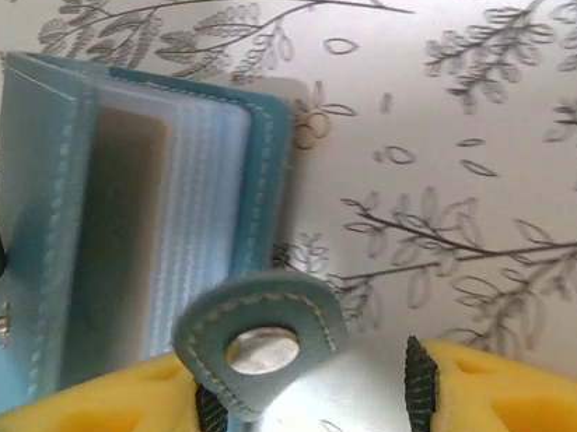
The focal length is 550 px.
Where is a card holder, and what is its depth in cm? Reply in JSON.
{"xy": [140, 181], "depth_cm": 9.3}
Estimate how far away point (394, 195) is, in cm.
9.8
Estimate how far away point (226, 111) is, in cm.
9.6
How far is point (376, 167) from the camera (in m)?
0.100
